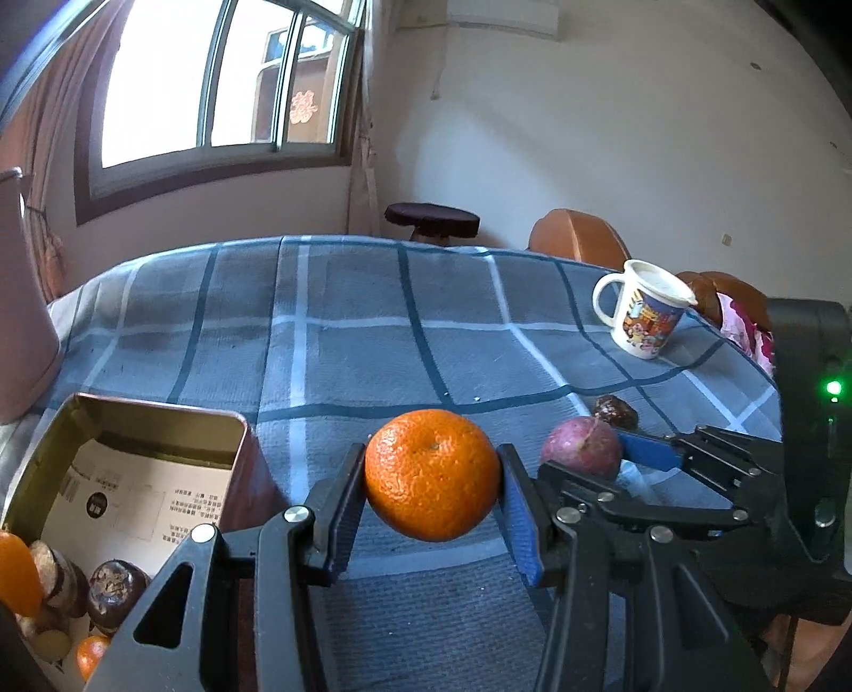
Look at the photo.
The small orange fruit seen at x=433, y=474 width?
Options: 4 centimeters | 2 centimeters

4 centimeters

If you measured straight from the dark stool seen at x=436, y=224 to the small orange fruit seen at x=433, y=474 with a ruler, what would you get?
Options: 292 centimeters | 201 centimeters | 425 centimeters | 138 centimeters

201 centimeters

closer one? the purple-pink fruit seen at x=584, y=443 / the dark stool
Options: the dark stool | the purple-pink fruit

the purple-pink fruit

